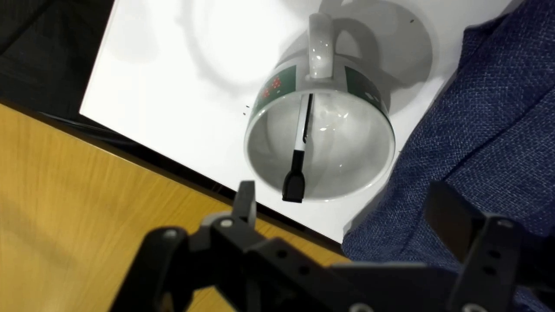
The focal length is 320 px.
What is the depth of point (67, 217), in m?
0.499
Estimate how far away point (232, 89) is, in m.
0.325
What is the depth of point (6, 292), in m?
0.720
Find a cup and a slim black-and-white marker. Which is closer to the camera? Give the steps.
Cup: at (349, 135), depth: about 31.6 cm
Slim black-and-white marker: at (293, 183), depth: about 28.5 cm
Compare the depths: 28.5 < 31.6
Answer: slim black-and-white marker
